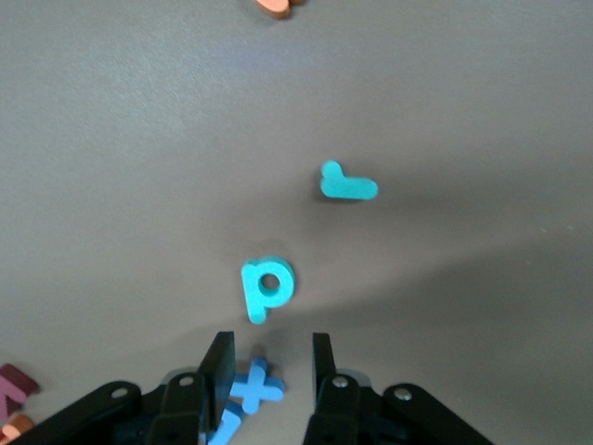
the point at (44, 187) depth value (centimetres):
17.2
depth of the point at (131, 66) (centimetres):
15.9
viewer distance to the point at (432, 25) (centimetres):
15.4
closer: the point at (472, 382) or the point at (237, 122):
point at (237, 122)
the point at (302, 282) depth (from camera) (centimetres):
18.1
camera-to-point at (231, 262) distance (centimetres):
17.9
